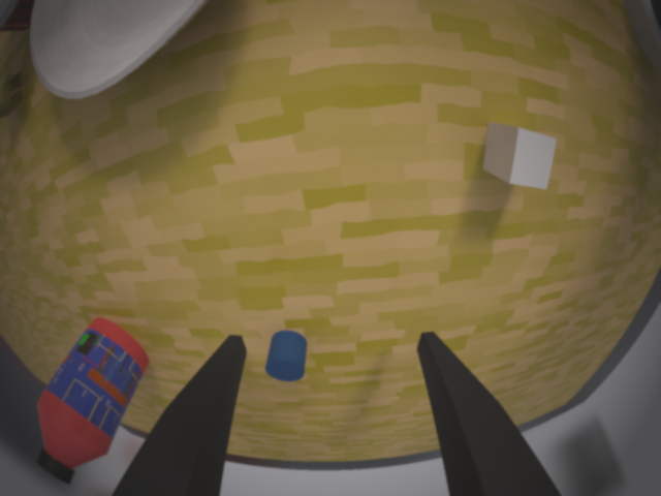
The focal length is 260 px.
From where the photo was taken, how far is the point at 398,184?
10.6 cm

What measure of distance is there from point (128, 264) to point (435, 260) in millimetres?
178

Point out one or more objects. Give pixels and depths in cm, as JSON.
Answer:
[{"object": "bottle", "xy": [96, 393], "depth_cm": 11.2}, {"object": "cube", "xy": [518, 155], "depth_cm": 7.6}, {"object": "cylinder", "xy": [286, 355], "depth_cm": 13.4}]

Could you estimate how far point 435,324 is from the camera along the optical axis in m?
0.148

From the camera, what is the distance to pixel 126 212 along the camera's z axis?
0.112 metres

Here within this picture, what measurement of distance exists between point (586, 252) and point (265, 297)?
8.50 inches

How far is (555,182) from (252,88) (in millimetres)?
153

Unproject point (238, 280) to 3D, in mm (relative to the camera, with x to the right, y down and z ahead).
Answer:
(-49, 17, 132)

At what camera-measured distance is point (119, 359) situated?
5.70 inches

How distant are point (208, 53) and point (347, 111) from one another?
0.208 ft

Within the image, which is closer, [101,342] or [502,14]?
[502,14]

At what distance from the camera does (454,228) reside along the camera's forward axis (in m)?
0.116

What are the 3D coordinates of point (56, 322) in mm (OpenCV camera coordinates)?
(-320, 87, 176)

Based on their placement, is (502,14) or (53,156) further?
(53,156)

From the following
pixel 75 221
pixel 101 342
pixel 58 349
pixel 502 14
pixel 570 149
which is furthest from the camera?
pixel 58 349

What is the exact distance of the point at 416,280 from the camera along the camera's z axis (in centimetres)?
13.1

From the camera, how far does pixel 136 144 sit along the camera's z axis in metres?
0.094

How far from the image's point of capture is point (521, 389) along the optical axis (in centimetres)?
21.0
